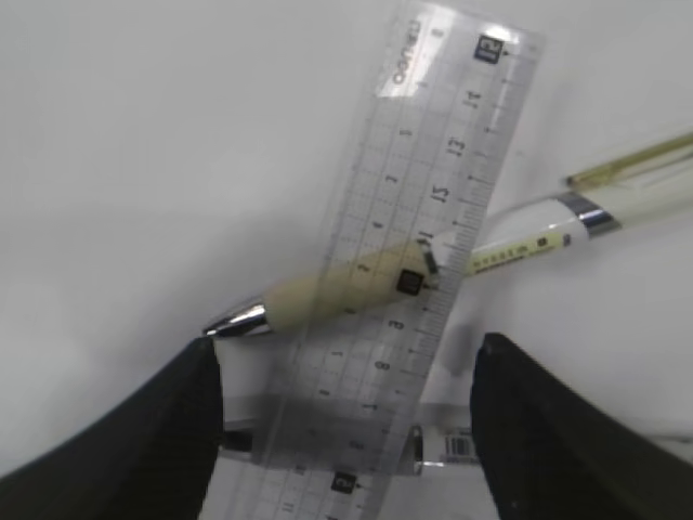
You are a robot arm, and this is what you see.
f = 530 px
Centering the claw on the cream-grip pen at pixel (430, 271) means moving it 1.9cm right and 2.0cm up.
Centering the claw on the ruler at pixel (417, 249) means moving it 1.6cm right and 2.5cm up.
